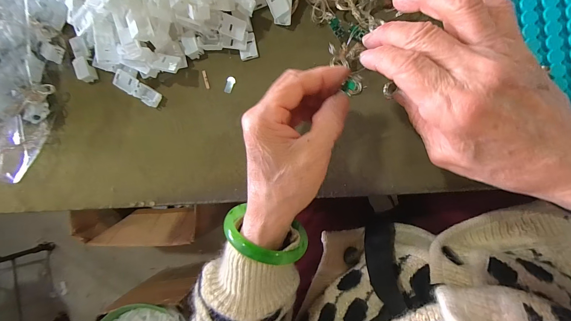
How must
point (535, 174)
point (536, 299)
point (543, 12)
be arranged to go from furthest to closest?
1. point (543, 12)
2. point (536, 299)
3. point (535, 174)

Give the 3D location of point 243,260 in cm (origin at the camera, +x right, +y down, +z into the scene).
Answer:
(-3.3, 7.9, 21.0)

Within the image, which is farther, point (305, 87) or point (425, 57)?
point (305, 87)

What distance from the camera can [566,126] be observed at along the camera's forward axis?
0.144 metres

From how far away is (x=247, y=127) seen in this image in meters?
0.182

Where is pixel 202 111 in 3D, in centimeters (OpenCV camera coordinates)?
(-9.2, -5.5, 29.7)

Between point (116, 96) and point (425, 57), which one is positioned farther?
point (116, 96)

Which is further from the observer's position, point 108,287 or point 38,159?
point 108,287

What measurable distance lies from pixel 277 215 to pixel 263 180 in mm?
29

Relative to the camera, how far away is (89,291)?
1.182 m

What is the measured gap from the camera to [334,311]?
292 millimetres

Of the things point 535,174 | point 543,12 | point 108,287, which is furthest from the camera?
point 108,287

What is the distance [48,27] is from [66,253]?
127.6cm

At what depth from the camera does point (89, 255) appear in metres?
1.160

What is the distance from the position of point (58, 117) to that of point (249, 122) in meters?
0.296

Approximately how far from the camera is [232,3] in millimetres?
263

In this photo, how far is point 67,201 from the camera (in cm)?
33.2

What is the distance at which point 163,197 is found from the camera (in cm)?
30.6

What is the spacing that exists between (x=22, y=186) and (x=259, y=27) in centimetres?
36.2

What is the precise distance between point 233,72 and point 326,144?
6.39 inches

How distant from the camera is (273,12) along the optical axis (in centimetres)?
27.4

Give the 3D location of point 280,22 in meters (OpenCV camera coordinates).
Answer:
(-0.006, -0.147, 0.282)

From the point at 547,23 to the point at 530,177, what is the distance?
0.155 m
